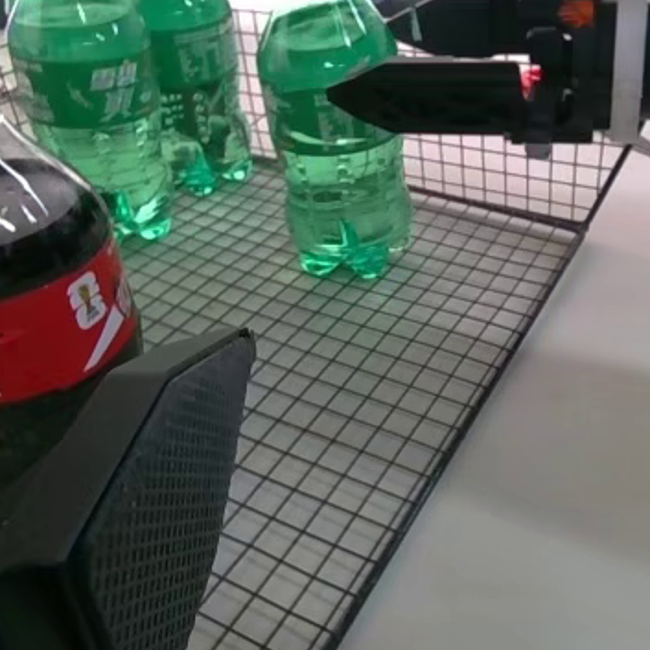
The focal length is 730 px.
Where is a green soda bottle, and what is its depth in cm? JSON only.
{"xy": [76, 37], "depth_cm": 32.3}
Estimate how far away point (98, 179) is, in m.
0.351
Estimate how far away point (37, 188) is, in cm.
19.7
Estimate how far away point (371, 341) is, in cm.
32.7
